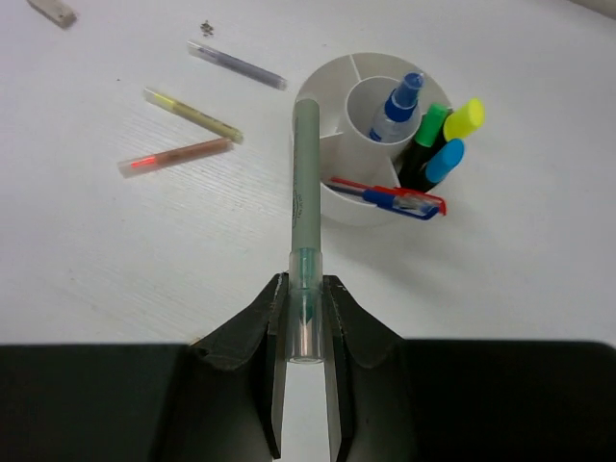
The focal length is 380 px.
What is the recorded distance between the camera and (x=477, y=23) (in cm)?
47.5

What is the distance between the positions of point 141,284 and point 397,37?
0.408 metres

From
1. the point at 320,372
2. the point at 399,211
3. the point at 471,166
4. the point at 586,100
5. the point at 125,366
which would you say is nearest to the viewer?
the point at 125,366

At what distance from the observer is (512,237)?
40.9 centimetres

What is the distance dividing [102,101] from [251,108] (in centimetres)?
16.3

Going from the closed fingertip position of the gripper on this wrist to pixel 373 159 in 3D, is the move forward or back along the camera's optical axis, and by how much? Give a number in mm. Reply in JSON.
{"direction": "forward", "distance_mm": 166}

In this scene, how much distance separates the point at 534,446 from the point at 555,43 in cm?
59.6

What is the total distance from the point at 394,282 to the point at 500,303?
0.375 feet

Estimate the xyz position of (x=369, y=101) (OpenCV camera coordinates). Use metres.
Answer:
(0.054, -0.107, 0.317)

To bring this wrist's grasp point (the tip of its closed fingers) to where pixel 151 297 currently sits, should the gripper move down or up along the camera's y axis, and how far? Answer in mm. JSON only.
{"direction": "down", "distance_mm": 46}

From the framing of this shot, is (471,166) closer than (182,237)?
No

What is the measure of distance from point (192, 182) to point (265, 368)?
35.1 centimetres

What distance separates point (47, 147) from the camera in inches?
15.57

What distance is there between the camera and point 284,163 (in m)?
0.410

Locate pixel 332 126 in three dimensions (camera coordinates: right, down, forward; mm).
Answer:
(29, -106, 389)

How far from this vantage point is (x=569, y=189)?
0.428 metres

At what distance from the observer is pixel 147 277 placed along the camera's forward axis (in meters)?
0.371

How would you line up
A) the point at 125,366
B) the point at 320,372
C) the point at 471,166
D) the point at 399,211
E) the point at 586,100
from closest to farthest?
the point at 125,366, the point at 399,211, the point at 320,372, the point at 471,166, the point at 586,100

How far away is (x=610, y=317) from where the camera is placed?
1.296 feet

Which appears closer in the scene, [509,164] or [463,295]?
[463,295]

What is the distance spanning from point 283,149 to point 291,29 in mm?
158

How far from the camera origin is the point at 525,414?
0.030 meters

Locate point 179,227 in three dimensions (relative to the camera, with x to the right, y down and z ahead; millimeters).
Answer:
(-127, -2, 385)

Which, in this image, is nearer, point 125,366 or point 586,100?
point 125,366

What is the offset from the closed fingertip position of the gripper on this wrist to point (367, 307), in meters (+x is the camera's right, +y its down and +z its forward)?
(0.062, 0.057, 0.230)

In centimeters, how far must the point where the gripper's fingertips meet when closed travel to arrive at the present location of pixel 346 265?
24.4

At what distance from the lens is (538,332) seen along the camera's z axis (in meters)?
0.386
